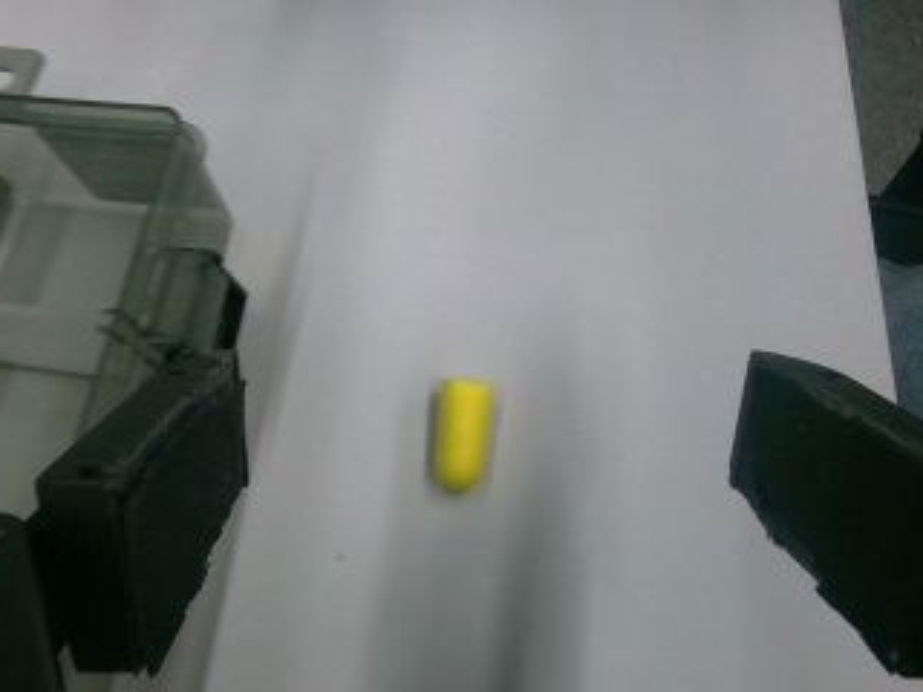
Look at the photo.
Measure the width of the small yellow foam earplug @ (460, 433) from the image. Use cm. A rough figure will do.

1 cm.

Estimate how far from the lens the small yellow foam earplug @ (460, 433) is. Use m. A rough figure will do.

0.14 m.

